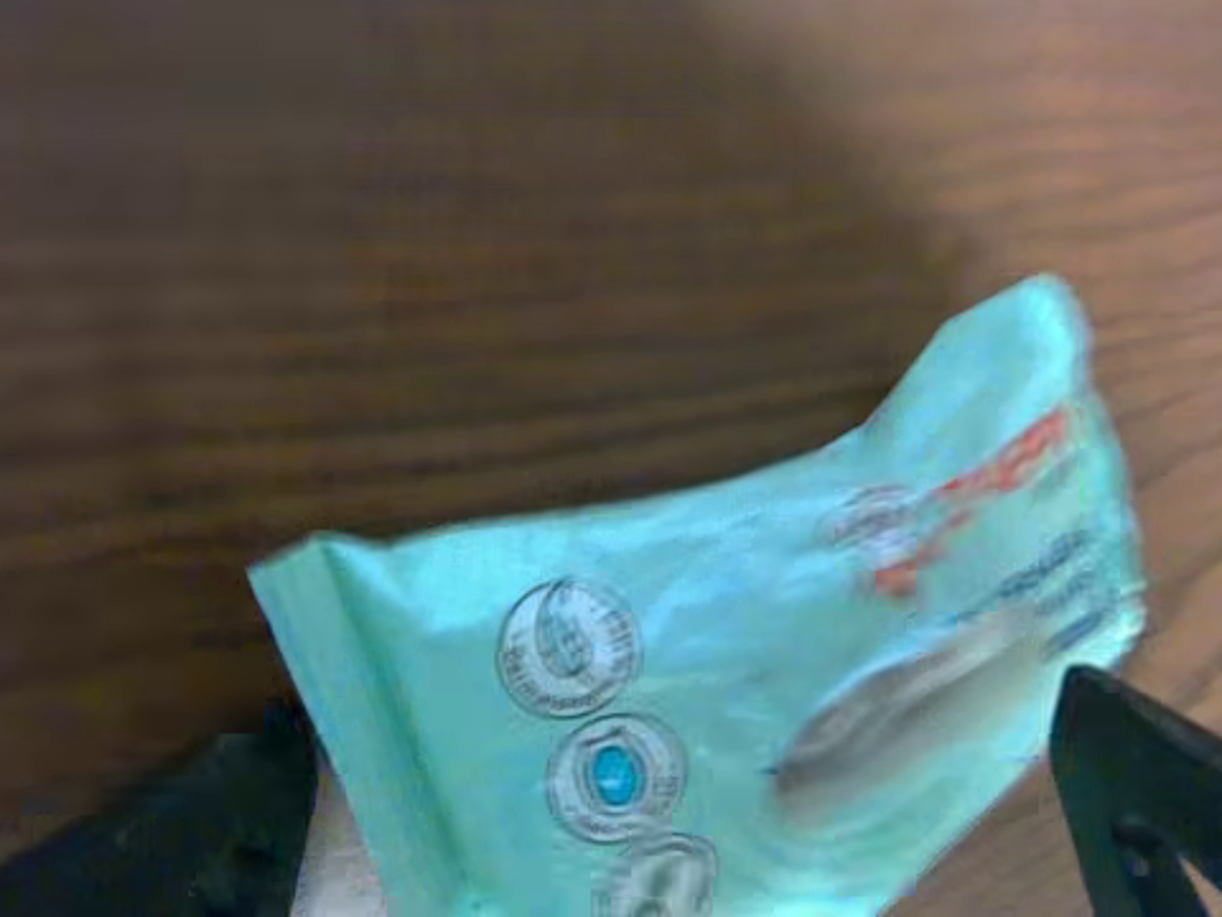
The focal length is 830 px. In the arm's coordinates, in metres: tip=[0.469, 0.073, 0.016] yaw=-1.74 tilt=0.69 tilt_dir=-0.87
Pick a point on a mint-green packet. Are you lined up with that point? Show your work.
Mint-green packet: at (724, 689)
Going straight down, the gripper lands at: (663, 758)
Offset right in the image ≈ 0.006 m
Offset up in the image ≈ 0.008 m
Image right, in the arm's axes = (cos(yaw), sin(yaw)) = (cos(-1.74), sin(-1.74)) = (-0.168, -0.986)
Image up, in the arm's axes = (-sin(yaw), cos(yaw)) = (0.986, -0.168)
Move = offset right × image right + offset up × image up = 0.006 × (-0.168, -0.986) + 0.008 × (0.986, -0.168) = (0.007, -0.007) m
Target = tip + move = (0.469, 0.073) + (0.007, -0.007) = (0.476, 0.066) m
Distance to move = √(0.007² + (-0.007)²) = 0.010 m
Lined up (within 0.02 m)? 0.010 < 0.02, so yes
